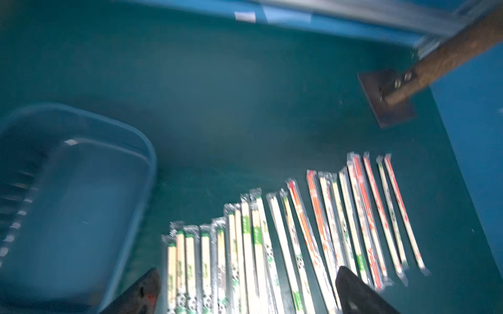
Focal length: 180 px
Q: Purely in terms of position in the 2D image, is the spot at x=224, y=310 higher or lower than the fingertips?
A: Lower
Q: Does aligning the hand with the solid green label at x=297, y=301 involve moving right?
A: Yes
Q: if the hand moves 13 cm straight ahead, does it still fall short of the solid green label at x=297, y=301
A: No
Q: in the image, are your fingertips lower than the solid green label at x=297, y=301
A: No
